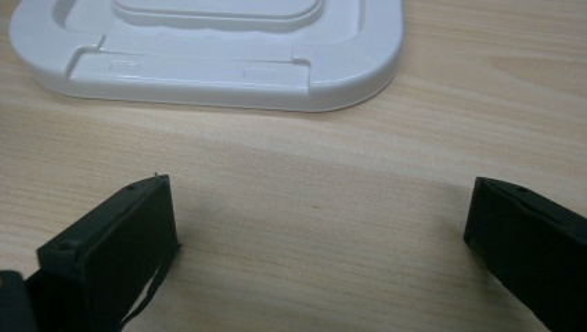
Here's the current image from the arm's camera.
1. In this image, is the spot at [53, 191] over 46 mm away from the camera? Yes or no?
yes
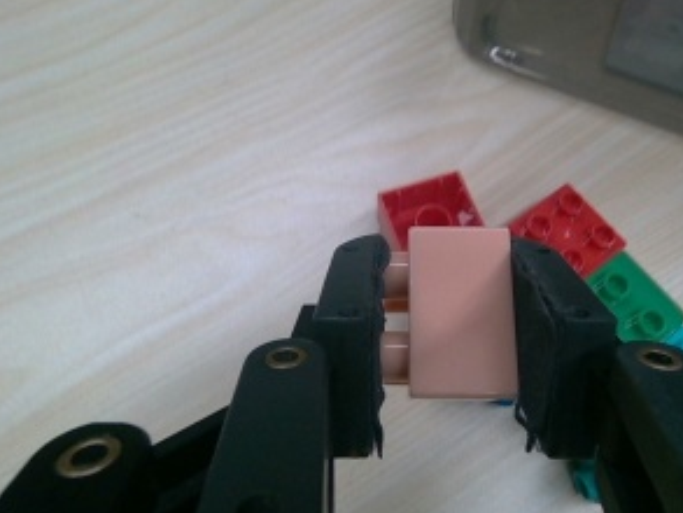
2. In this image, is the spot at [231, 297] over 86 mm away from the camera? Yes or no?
yes
